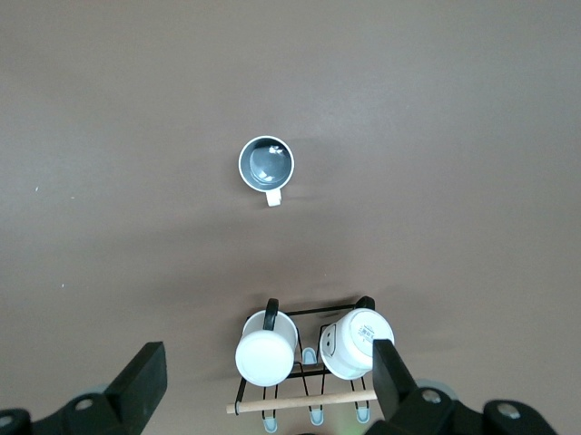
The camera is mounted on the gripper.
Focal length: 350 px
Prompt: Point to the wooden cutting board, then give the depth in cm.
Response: I can't find the wooden cutting board in this picture.

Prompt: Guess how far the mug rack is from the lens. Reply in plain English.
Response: Approximately 54.5 cm.

